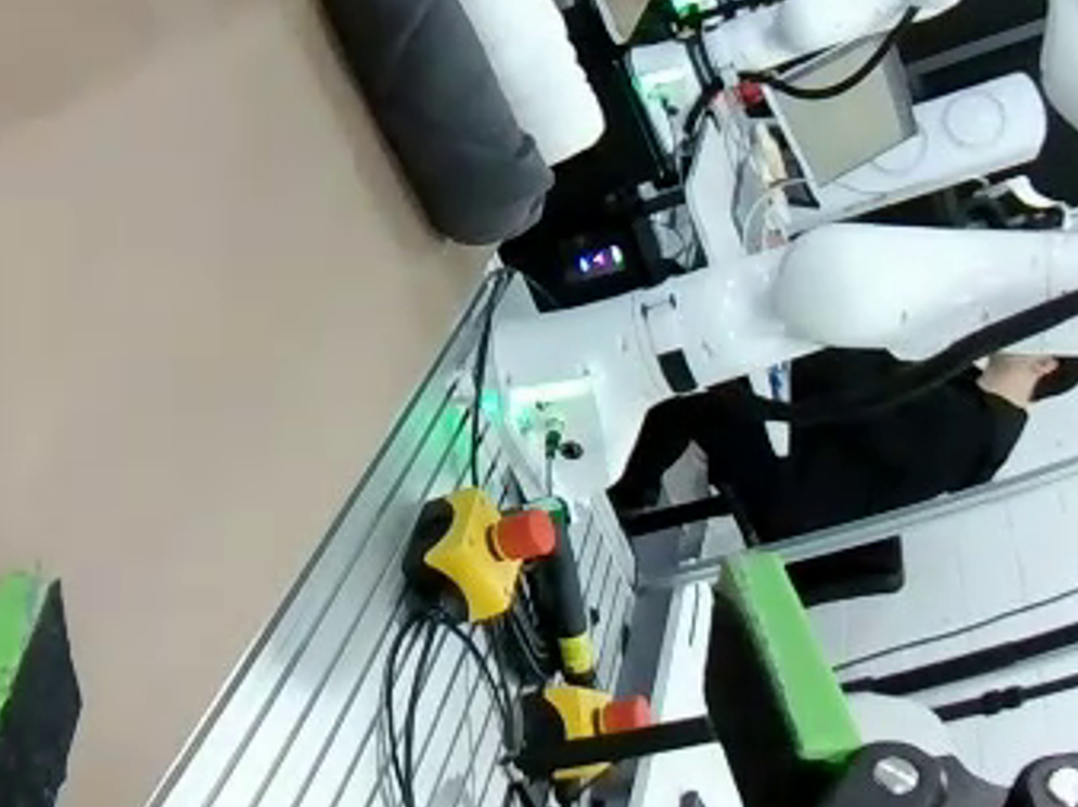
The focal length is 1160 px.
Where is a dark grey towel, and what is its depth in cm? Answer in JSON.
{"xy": [479, 177], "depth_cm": 69.3}
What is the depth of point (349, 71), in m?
0.69
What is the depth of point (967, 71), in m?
4.19
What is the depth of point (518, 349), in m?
1.12
